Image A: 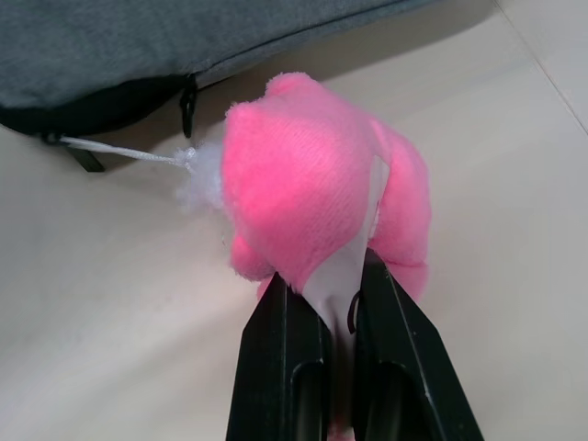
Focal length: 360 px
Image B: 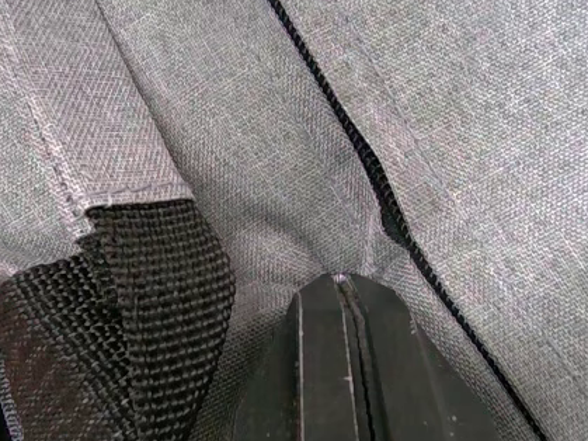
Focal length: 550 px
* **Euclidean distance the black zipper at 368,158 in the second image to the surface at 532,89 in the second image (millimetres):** 29
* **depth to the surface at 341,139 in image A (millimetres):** 66
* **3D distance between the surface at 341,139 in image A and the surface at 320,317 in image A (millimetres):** 33
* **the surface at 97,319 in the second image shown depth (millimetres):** 79
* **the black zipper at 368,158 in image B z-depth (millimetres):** 99
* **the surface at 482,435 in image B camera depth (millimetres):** 62
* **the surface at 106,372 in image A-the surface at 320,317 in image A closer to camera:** surface at 320,317 in image A
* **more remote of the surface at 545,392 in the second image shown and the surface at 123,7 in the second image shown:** surface at 123,7 in the second image shown
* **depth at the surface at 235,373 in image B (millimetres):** 89
